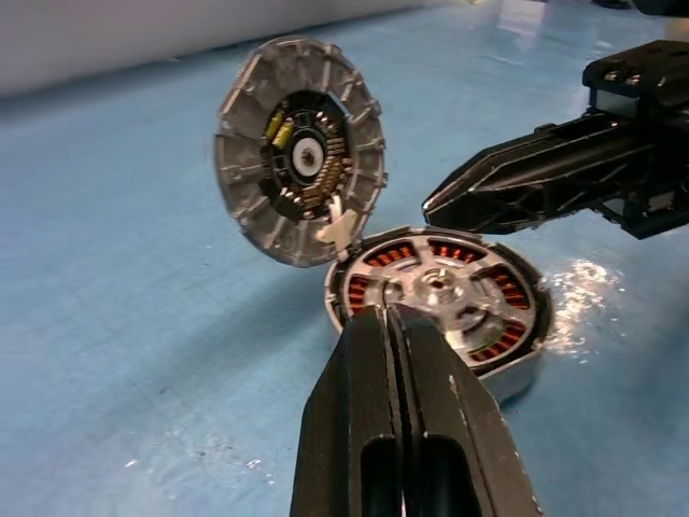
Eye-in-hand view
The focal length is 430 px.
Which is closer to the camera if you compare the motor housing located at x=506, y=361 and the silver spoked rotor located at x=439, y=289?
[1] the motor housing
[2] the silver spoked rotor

1

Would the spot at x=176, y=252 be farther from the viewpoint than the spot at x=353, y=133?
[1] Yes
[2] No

1

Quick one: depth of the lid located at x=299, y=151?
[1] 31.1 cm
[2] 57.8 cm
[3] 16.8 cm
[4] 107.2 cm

3

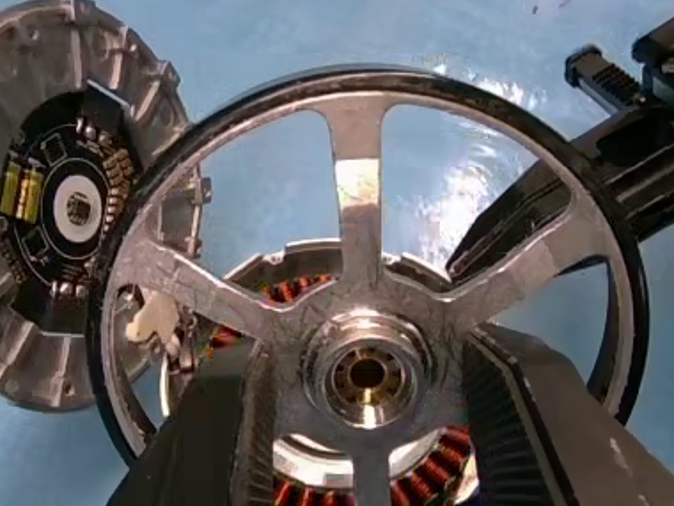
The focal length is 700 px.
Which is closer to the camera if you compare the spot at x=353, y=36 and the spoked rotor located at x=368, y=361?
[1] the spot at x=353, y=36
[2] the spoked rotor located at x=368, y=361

2

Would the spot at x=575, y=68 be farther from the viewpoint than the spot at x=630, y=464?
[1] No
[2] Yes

2

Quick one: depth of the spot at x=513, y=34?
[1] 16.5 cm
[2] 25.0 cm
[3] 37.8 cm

3

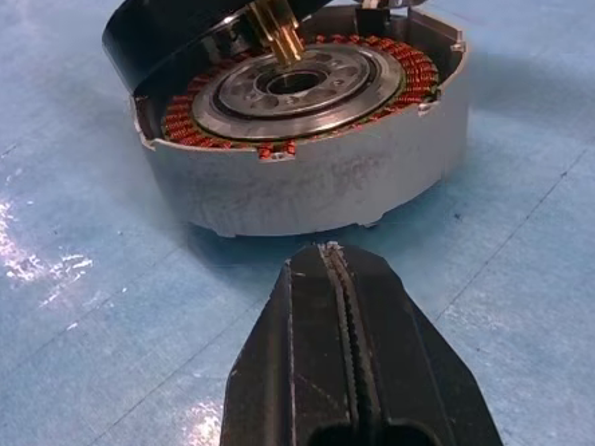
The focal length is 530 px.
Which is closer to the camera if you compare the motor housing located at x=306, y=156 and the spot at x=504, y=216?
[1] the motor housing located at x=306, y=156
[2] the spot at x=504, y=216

1

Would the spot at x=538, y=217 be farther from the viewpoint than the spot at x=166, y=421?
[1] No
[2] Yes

2

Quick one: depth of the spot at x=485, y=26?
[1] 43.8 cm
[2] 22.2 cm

2

